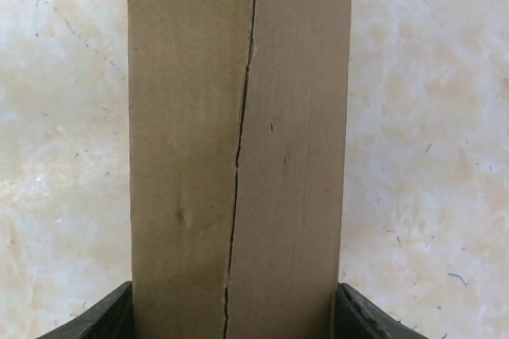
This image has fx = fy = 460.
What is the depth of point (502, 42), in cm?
34.4
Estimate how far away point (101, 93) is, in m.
0.29
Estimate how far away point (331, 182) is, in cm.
13.5
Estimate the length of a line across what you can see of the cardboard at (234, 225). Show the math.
Physical size: about 6.0 cm
Edge pixels: (132, 225), (340, 225)
Size in pixels = 340 - 132 = 208 px
